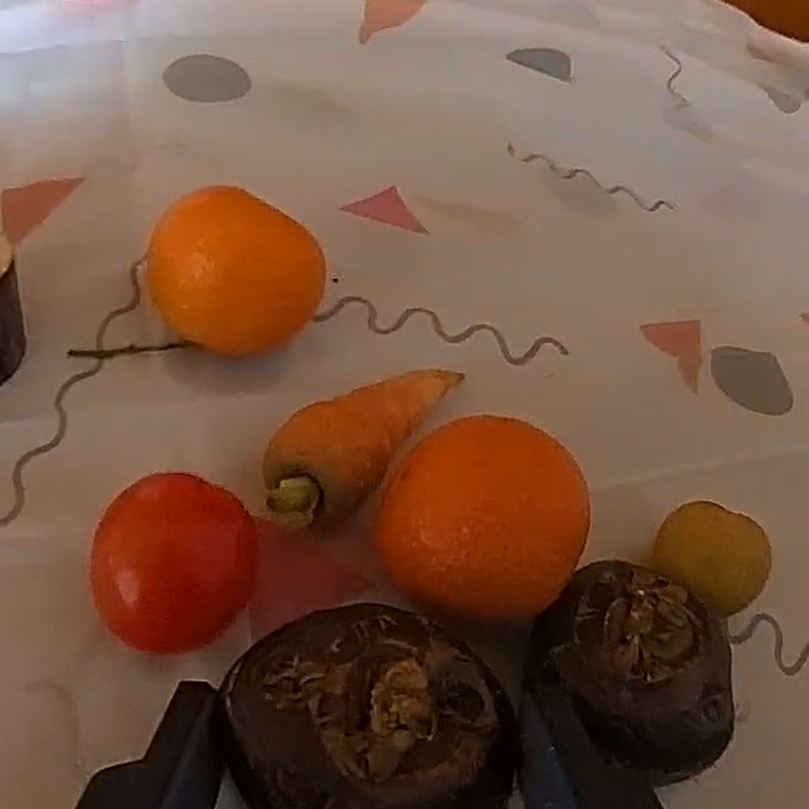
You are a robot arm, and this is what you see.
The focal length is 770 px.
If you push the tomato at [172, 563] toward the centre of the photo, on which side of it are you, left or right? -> left
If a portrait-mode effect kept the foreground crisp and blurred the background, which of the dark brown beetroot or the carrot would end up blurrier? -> the carrot
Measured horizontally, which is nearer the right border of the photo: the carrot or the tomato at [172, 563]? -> the carrot
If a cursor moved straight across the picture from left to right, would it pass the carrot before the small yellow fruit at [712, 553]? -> yes
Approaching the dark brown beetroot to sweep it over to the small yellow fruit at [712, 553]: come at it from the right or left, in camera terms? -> left
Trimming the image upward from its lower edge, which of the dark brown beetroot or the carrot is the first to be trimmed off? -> the dark brown beetroot
